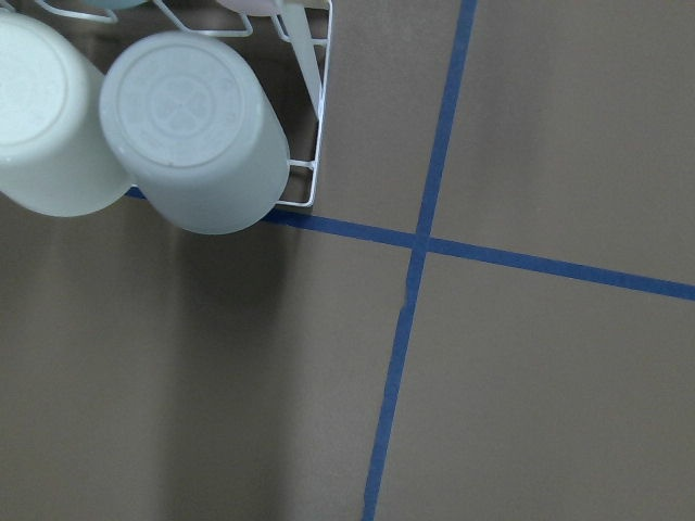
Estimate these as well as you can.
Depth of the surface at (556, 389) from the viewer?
33.9 cm

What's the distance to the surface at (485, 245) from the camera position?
33.4 cm

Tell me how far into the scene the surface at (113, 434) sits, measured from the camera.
34.3 cm

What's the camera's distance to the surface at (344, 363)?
33.9 cm

